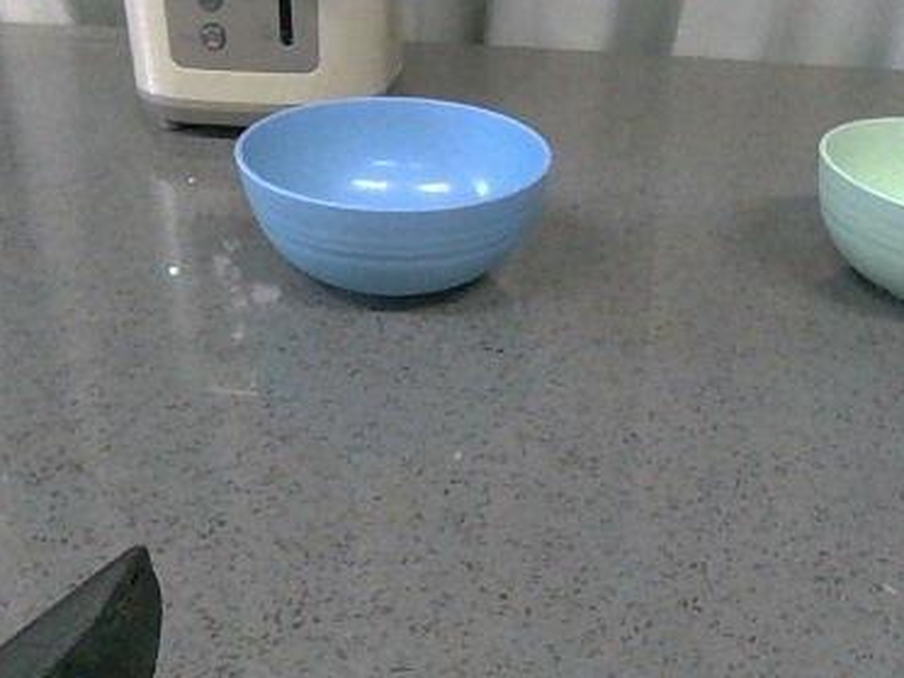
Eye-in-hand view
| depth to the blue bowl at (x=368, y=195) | 472 mm. |
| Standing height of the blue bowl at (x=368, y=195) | 56 mm. |
